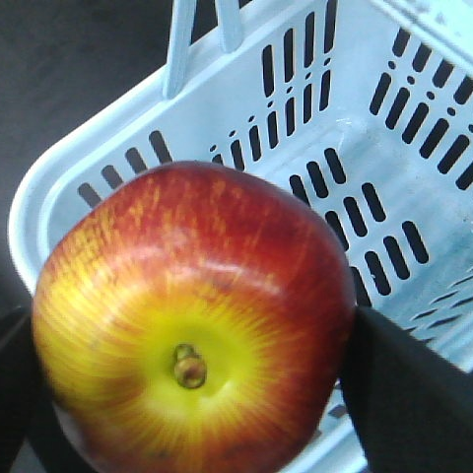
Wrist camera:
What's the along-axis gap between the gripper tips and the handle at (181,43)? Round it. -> Something like 5 inches.
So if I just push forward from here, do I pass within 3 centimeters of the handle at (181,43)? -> Nope
